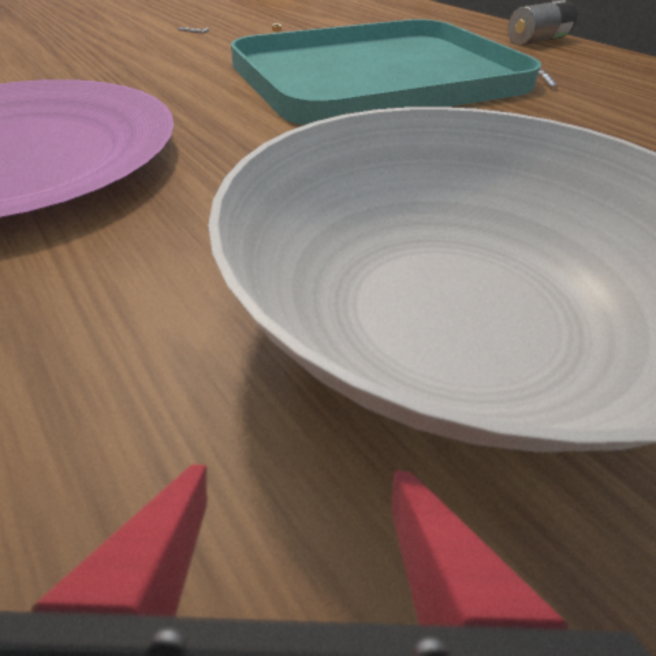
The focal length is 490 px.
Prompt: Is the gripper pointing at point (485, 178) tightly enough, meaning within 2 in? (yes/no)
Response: no

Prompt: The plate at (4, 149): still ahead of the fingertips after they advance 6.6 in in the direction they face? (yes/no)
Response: yes

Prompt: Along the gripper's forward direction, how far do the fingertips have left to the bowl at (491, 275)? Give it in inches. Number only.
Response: 4.4

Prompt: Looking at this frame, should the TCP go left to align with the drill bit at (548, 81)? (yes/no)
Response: no

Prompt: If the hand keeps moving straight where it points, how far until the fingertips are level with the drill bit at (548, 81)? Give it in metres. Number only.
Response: 0.337

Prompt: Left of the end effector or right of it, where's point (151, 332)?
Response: left

